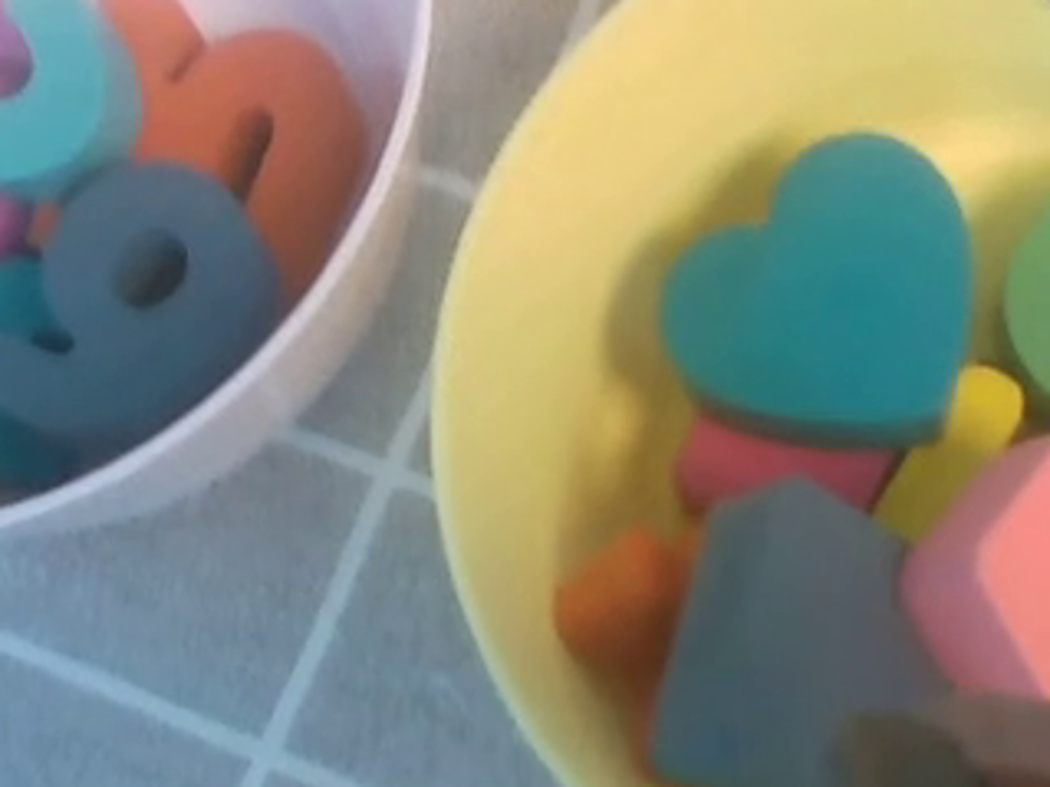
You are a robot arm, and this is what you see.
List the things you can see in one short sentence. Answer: A white container of colorful number- or letter-like pieces and a yellow container of colorful shapes, including a teal heart, sit on a gray surface with a light grid.
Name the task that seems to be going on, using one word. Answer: Sorting
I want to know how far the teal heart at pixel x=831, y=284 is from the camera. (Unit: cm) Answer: 22.3
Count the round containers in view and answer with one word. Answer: Two
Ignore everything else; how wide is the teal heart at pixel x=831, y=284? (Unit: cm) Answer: 3.3
